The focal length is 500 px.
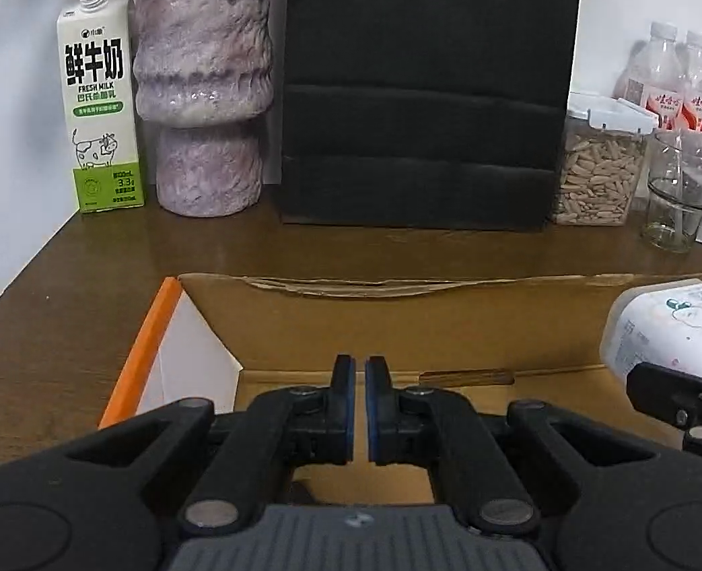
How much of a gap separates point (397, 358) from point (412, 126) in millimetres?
228

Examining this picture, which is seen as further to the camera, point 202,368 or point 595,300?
point 595,300

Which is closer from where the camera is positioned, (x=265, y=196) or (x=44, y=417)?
(x=44, y=417)

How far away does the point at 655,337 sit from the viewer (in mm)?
171

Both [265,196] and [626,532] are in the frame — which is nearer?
[626,532]

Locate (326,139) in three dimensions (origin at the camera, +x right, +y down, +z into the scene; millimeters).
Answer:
(-22, -128, 427)

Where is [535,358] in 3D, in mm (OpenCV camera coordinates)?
(112, 46, 290)

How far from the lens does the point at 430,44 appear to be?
385 mm

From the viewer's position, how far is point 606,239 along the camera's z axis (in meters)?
0.463

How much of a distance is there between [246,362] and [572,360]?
198mm

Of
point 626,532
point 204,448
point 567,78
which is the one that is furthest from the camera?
point 567,78

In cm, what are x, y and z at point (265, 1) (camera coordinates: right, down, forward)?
(-7.8, -24.9, 39.1)

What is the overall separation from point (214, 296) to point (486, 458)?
0.203 meters

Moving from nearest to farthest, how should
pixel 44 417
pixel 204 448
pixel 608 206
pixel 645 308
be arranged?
pixel 204 448
pixel 645 308
pixel 44 417
pixel 608 206

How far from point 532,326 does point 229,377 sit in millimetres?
172

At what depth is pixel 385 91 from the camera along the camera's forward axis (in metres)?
0.407

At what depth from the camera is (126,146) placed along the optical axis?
1.465ft

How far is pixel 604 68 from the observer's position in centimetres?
49.4

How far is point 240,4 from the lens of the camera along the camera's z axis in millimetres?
367

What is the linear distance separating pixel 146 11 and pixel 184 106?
9.4 centimetres

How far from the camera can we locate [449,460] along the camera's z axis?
0.251 ft

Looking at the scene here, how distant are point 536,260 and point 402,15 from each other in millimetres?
243

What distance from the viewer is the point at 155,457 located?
0.074 meters
